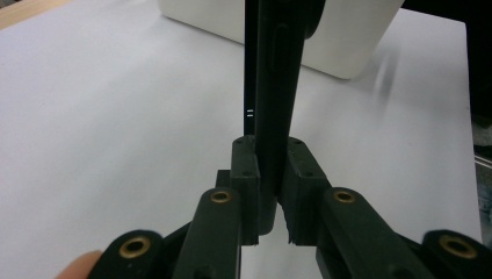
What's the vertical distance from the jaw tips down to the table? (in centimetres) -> 8.0 centimetres
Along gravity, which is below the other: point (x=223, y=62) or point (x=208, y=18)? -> point (x=223, y=62)
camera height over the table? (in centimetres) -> 17.2 centimetres
